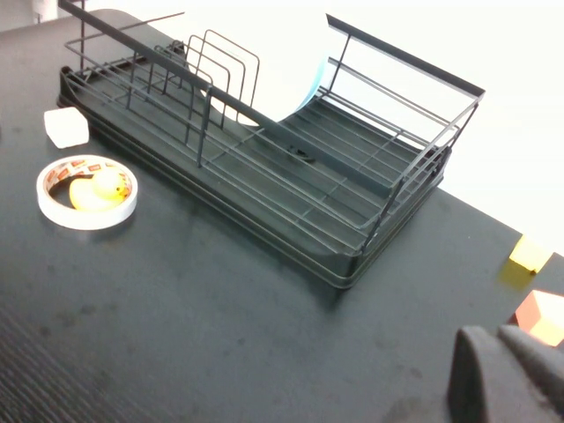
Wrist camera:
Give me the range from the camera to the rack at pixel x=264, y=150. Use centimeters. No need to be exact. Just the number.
68
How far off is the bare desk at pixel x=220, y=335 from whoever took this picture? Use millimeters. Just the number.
462
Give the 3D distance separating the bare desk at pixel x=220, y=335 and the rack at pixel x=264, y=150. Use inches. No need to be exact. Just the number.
11
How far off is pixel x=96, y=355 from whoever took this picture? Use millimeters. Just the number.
420
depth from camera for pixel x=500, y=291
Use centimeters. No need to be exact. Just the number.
60
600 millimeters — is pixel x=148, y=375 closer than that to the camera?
Yes
